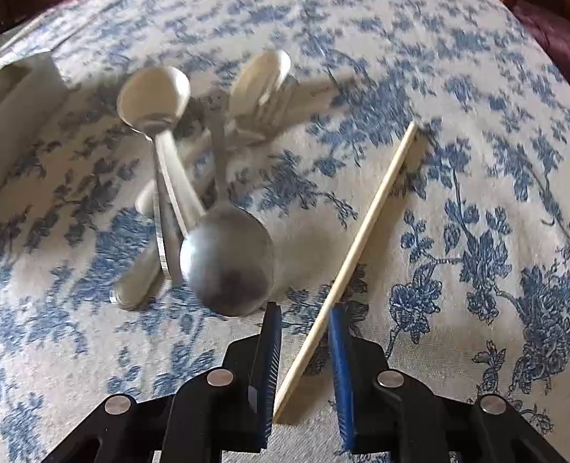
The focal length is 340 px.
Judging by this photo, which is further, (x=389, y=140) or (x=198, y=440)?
(x=389, y=140)

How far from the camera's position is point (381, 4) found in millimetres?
341

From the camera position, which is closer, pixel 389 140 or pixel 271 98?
pixel 389 140

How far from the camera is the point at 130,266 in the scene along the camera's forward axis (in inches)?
6.48

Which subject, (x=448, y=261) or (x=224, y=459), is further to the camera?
(x=448, y=261)

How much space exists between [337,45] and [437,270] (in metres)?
0.229

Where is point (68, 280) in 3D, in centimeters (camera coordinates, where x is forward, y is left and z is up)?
(16.2, 12.5, -2.8)

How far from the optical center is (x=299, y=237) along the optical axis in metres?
0.167

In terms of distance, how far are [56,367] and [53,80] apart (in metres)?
0.268

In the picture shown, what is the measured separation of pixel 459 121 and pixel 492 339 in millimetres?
157

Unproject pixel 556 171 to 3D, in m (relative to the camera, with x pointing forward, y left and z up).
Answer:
(0.182, -0.196, 0.044)

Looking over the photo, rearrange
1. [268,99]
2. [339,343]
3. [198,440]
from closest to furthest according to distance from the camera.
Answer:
[198,440] → [339,343] → [268,99]

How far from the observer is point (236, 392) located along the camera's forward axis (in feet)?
0.244

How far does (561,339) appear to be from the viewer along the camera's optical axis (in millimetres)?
123

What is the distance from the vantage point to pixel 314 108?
0.221m

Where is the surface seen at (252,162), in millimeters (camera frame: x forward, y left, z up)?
(197, 20, 41)

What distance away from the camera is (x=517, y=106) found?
0.730ft

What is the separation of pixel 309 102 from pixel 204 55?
0.132m

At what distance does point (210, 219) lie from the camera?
0.508 feet

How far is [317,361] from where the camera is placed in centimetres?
13.4

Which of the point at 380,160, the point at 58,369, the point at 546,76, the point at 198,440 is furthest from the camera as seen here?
the point at 546,76

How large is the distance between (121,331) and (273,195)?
0.107m

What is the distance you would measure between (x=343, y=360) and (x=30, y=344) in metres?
0.173
